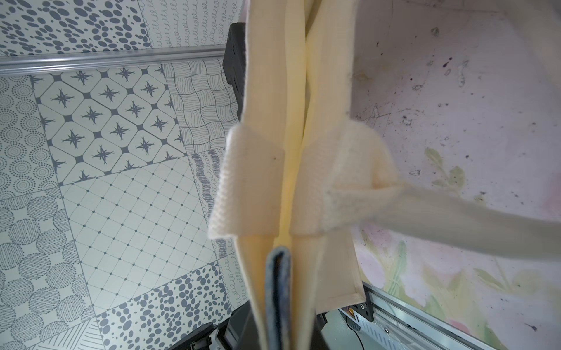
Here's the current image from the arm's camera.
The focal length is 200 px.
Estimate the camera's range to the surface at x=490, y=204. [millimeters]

198 millimetres

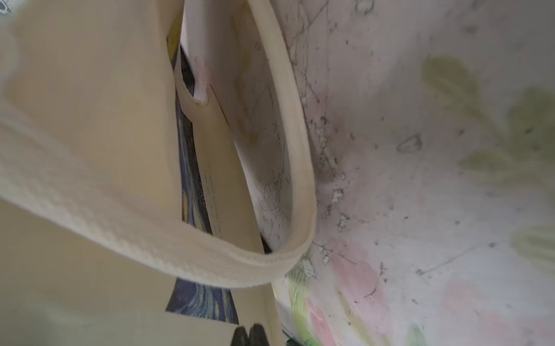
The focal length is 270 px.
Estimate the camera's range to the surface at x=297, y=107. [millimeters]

191 millimetres

